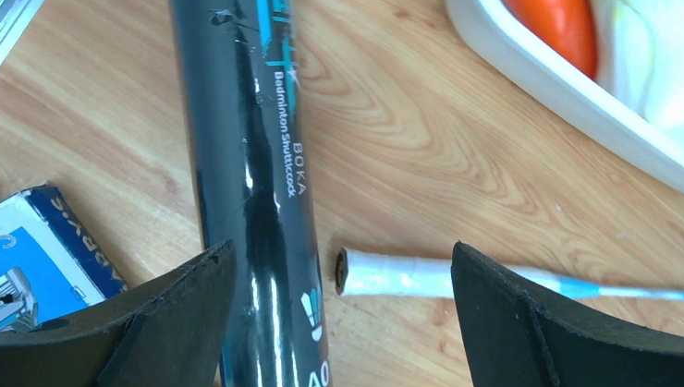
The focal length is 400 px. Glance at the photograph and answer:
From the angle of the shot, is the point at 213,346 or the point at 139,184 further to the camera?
the point at 139,184

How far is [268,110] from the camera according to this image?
20.3 cm

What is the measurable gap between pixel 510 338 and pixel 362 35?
228 millimetres

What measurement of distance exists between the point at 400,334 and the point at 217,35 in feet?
0.753

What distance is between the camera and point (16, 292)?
0.216 m

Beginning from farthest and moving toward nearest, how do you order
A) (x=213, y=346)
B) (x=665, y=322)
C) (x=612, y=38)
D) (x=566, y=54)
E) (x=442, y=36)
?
(x=665, y=322), (x=442, y=36), (x=566, y=54), (x=612, y=38), (x=213, y=346)

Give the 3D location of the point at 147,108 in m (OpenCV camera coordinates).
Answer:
(-0.121, -0.053, 0.250)

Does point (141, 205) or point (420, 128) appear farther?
point (420, 128)

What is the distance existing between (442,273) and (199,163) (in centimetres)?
17.0

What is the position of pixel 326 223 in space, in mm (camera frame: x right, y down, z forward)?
(-11, 20, 276)

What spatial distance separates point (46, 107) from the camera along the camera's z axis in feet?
0.787

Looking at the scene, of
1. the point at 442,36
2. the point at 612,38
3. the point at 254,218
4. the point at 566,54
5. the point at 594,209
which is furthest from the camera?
the point at 594,209

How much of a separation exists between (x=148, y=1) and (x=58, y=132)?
0.316ft

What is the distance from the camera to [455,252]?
147 mm

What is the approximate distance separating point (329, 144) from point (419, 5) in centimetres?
11.5

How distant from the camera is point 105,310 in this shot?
8.3 centimetres

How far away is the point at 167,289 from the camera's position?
0.095m

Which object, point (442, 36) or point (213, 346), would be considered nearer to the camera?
point (213, 346)

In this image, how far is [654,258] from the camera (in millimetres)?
328

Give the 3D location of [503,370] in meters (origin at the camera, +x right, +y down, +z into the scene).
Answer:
(0.040, 0.045, 0.098)

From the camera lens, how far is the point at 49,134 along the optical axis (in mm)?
241

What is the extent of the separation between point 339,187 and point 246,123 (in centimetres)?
9.4

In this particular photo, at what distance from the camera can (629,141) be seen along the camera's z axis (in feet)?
0.812
